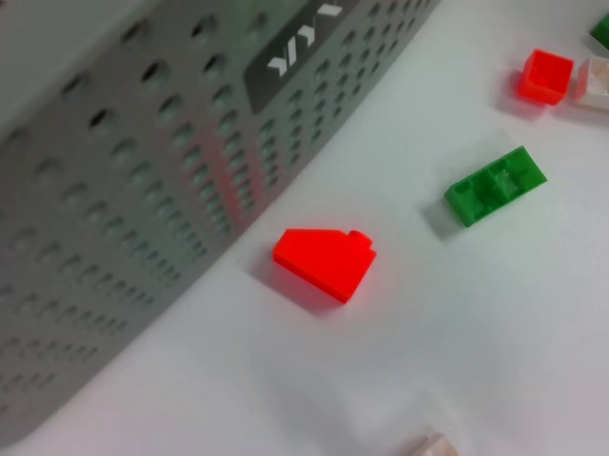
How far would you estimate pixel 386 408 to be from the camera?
7.94 inches

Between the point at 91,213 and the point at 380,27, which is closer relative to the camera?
the point at 91,213

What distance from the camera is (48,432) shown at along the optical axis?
0.197 m

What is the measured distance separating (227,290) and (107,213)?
0.108 m

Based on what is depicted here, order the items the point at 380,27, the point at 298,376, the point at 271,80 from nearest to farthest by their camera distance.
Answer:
the point at 271,80 → the point at 380,27 → the point at 298,376

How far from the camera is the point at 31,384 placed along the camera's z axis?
145 millimetres

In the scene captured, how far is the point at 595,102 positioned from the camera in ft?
0.733

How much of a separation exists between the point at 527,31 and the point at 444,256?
10.1 centimetres

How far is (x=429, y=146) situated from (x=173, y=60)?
15.6 centimetres

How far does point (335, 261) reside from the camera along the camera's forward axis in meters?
0.199

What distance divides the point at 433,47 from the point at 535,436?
5.97 inches

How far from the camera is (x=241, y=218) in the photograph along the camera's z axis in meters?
0.182

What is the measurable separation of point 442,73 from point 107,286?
0.161 metres

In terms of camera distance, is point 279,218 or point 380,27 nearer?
point 380,27

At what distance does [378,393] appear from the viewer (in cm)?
20.3

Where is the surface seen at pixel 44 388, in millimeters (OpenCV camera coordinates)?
(-67, 41, 155)

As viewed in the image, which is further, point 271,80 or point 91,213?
point 271,80

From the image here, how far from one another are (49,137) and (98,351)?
108 mm

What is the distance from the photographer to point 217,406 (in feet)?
0.657

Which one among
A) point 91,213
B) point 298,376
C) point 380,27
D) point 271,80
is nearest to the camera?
point 91,213

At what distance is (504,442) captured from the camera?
20.0 centimetres

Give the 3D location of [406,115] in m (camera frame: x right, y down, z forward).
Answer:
(0.042, -0.046, 0.228)

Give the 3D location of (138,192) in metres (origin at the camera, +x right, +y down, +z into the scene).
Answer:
(-0.030, -0.007, 0.109)
